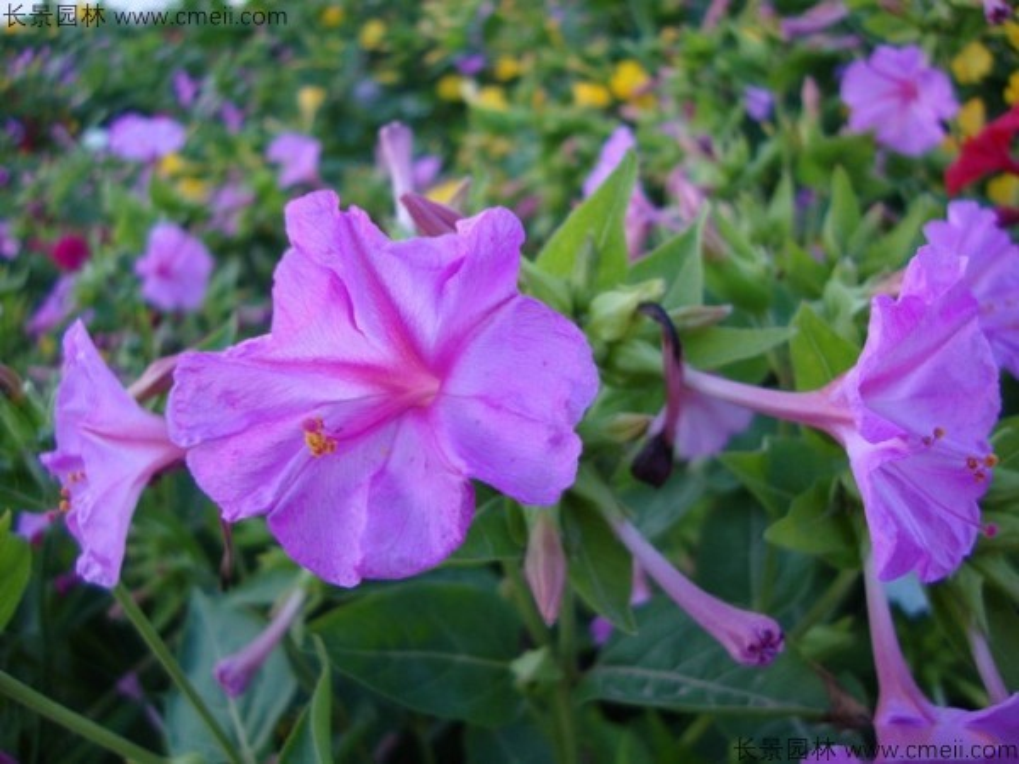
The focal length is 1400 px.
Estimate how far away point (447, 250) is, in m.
0.088
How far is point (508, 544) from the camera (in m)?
0.103
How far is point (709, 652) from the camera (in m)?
0.111
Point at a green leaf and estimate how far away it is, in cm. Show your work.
Pixel: (697, 673)
Edge pixels: (602, 656), (826, 695)
Span in pixels = √((826 − 602)² + (695 − 656)²) = 227 px
Real span ≈ 1.8 cm
Depth = focal length × real span ÷ span in pixels = 1400 × 1.8 ÷ 227 = 11.1 cm
